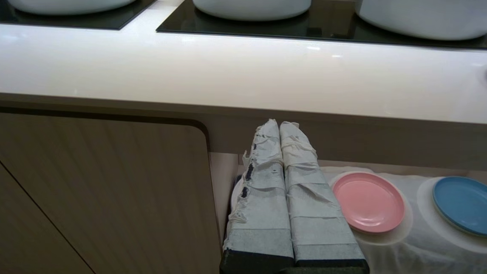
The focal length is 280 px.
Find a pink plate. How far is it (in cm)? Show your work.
Location: (369, 198)
Endpoints: (358, 172), (384, 232)
Apparent size = √((384 − 358)² + (232 − 172)²) = 65 px
Actual size ≈ 19.5 cm
Depth = focal length × actual size / apparent size = 280 × 19.5 / 65 = 84.0 cm
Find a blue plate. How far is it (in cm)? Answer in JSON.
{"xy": [471, 204], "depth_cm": 80.5}
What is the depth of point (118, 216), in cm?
63.5
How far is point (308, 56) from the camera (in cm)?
55.6
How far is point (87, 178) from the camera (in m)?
0.550
